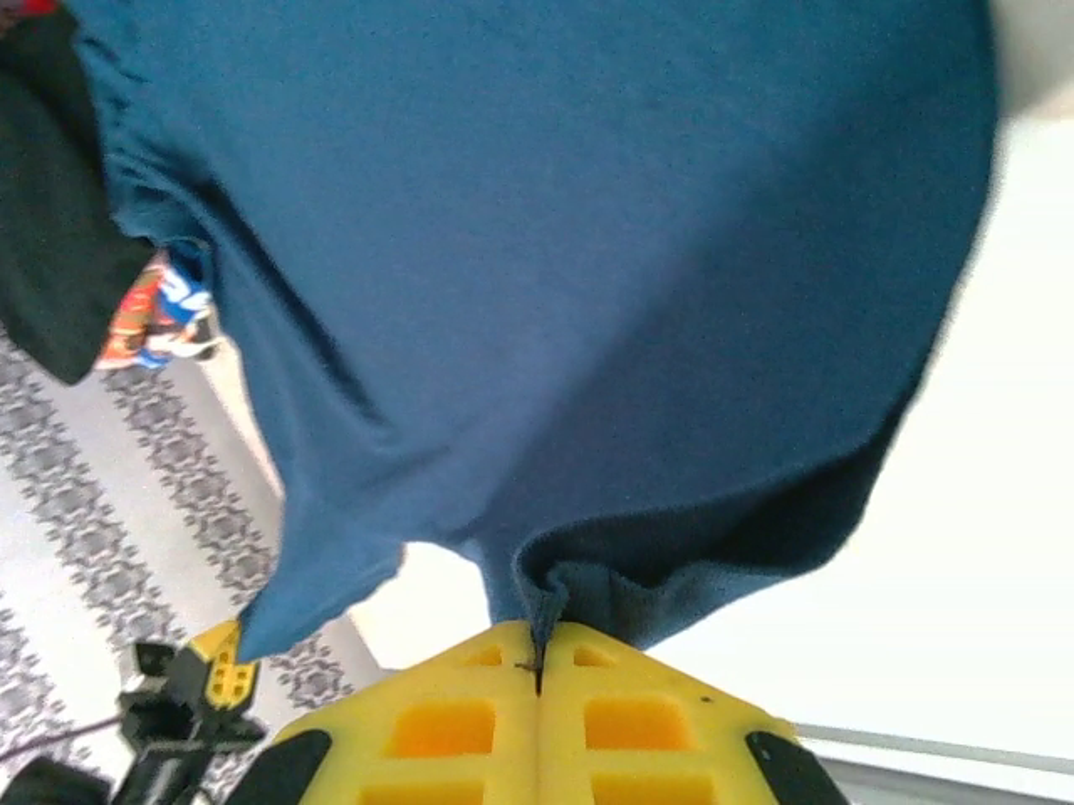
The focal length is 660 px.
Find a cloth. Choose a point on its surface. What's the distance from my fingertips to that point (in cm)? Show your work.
Where the fingertips would meet: at (541, 658), depth ≈ 9.3 cm
Cloth: at (69, 264), depth ≈ 53.5 cm
Forward = object depth - fingertip depth = 53.5 - 9.3 = 44.2 cm
Right of the fingertips ≈ -38.4 cm
Down from the fingertips ≈ -15.5 cm
Total distance = √(forward² + right² + down²) = √(44.2² + (-38.4)² + (-15.5)²) = 60.6 cm
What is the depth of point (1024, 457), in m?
0.15
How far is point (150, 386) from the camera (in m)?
0.88
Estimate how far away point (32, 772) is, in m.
0.50
